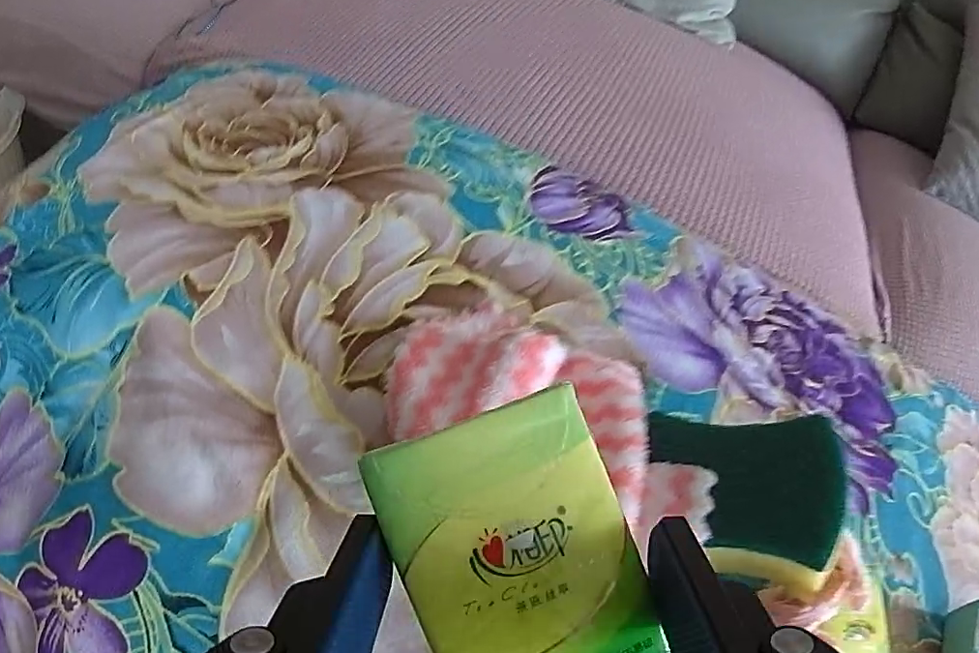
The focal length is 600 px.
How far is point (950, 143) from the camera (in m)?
0.584
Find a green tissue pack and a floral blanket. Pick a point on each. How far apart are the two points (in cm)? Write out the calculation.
Green tissue pack: at (504, 526), depth: about 10.9 cm
Floral blanket: at (95, 430), depth: about 21.9 cm
Difference in the image plane: about 18.8 cm
Depth difference = 21.9 - 10.9 = 11.0 cm
Total distance = sqrt(difference in the image plane^2 + depth difference^2) = sqrt(18.8^2 + 11.0^2) = 21.8 cm
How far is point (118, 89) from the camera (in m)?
0.505
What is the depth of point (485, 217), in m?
0.346
